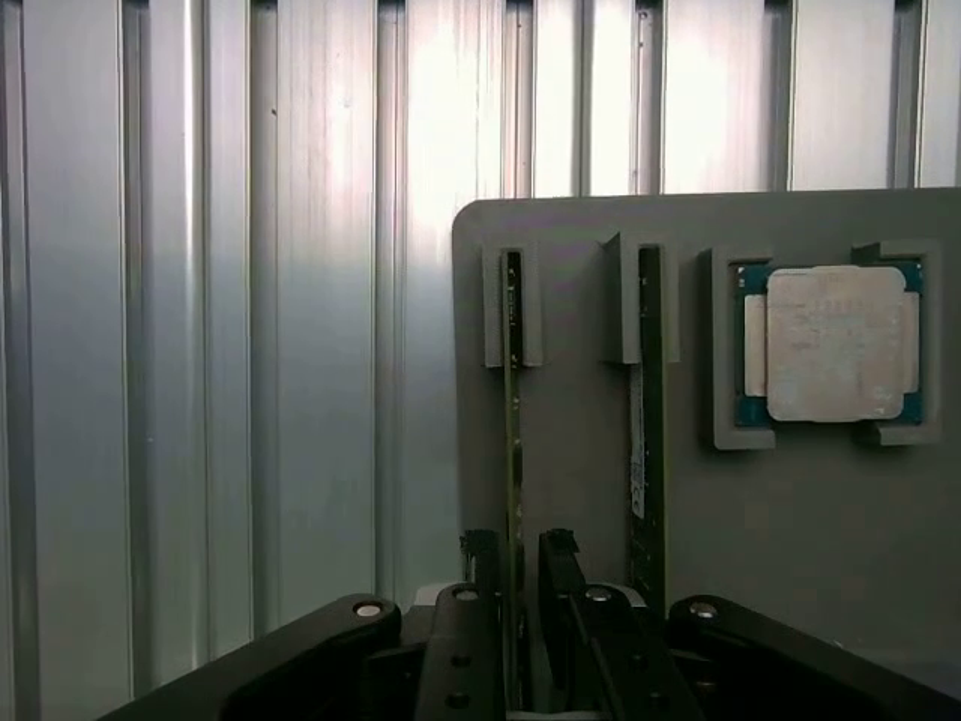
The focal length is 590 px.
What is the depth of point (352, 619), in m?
0.097
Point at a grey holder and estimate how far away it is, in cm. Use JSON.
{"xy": [571, 449], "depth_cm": 17.7}
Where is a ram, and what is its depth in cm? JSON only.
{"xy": [514, 389], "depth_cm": 16.3}
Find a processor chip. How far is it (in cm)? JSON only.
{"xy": [834, 343], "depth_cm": 16.2}
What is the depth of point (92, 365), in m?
0.186
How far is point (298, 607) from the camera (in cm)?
18.8
